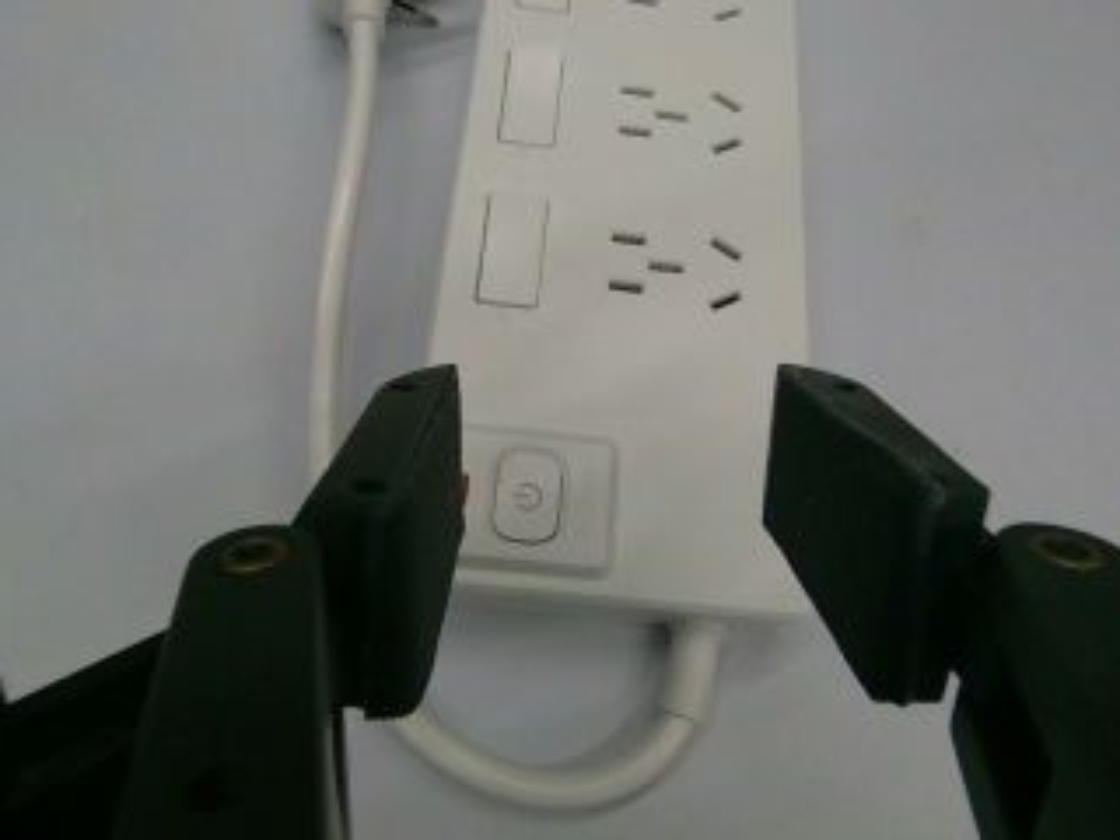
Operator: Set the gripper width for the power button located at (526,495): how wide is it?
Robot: 13 mm or so.
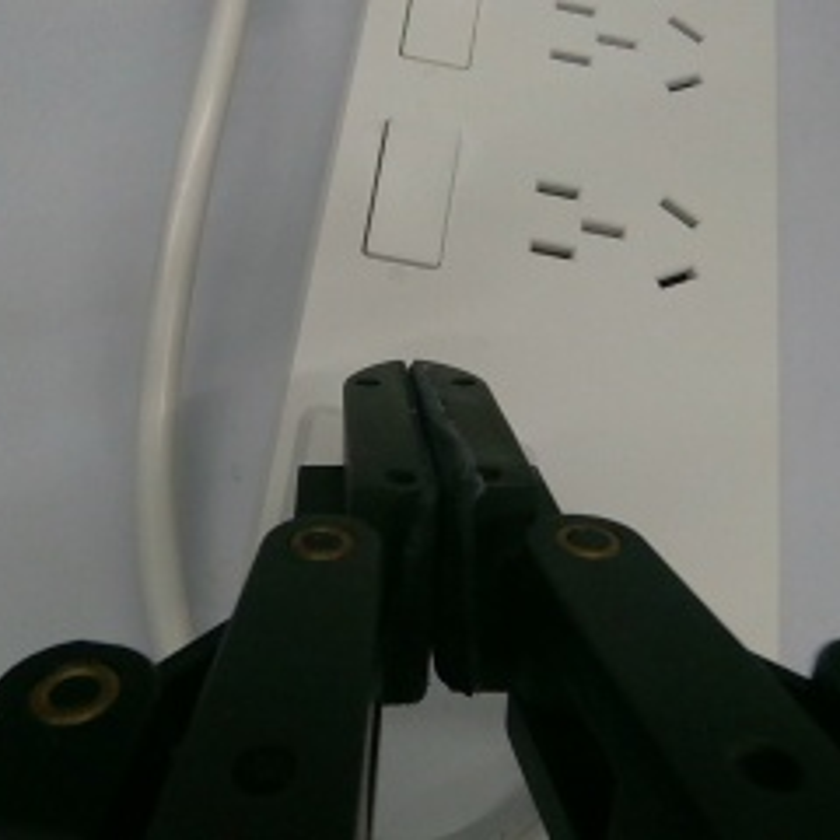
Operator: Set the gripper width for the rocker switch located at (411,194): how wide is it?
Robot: 13 mm or so.
